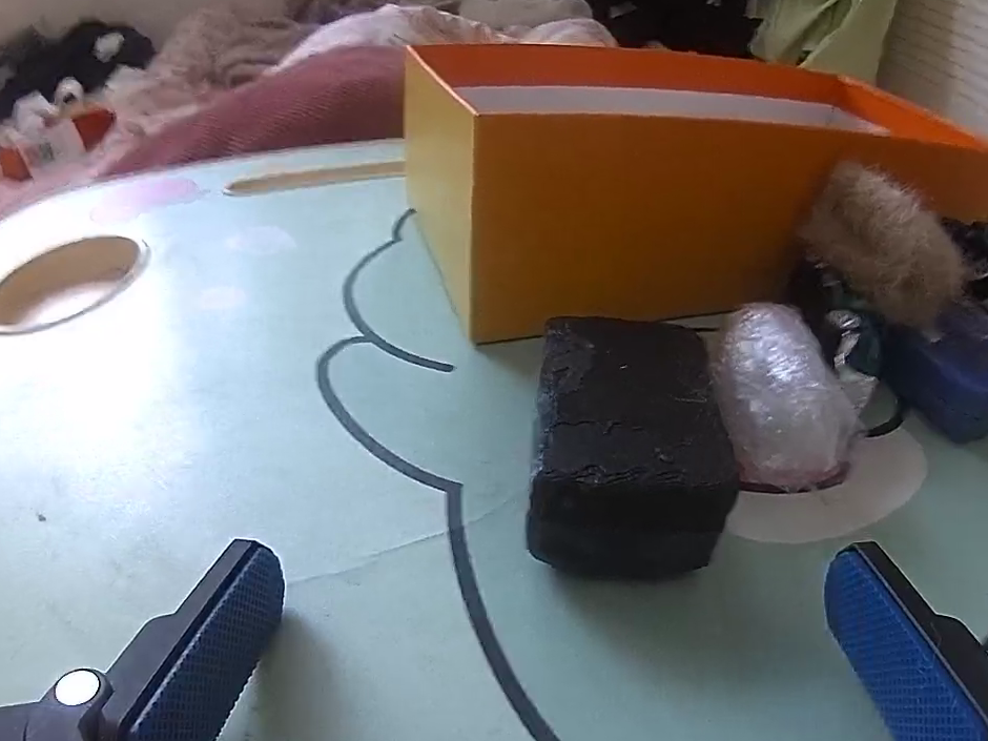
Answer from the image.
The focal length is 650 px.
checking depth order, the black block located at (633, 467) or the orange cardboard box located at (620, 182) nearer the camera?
Between the orange cardboard box located at (620, 182) and the black block located at (633, 467), the nearer to the camera turns out to be the black block.

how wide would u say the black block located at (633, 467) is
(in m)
To fit around the black block located at (633, 467), the fingers should spread 0.035 meters.

